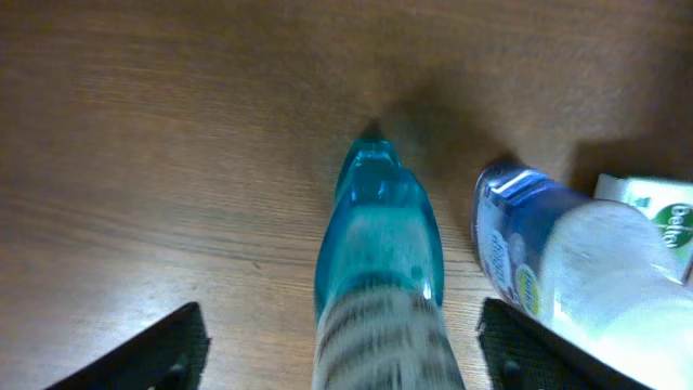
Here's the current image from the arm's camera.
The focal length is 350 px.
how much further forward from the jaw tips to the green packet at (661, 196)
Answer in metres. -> about 0.11 m
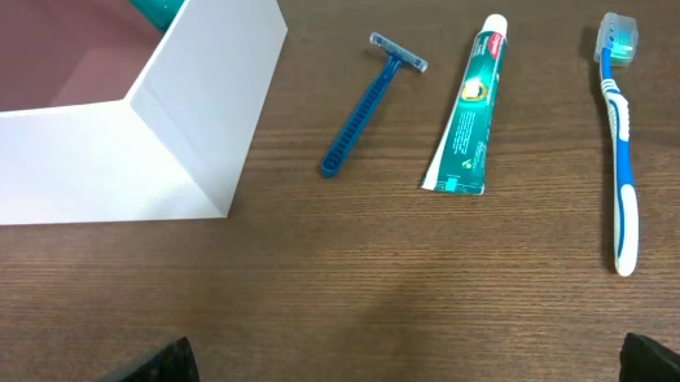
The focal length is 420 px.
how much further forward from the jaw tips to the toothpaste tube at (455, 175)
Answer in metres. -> about 0.15 m
